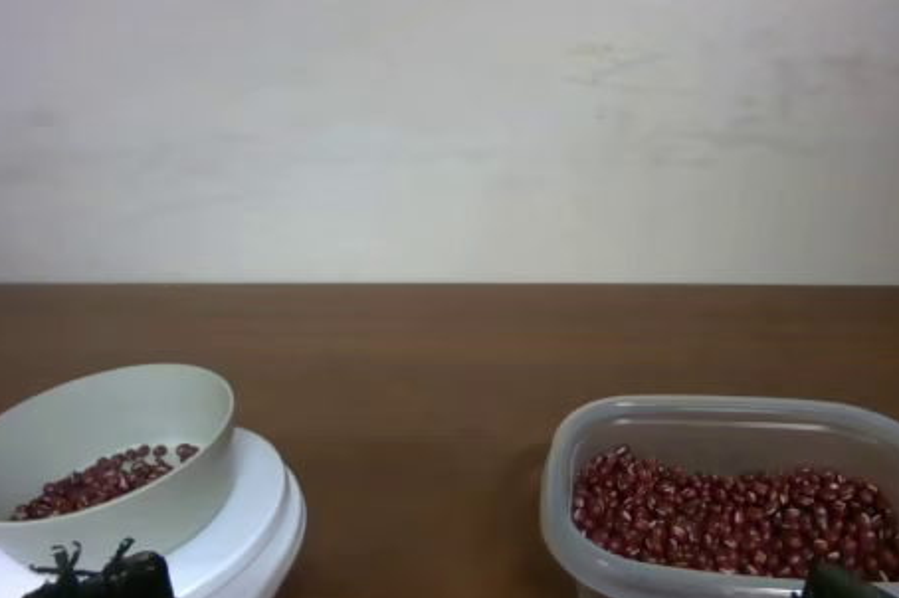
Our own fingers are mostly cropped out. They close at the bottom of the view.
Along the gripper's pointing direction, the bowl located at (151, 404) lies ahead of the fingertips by 232 mm.
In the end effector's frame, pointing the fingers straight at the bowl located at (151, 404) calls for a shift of 187 mm left and 98 mm down.
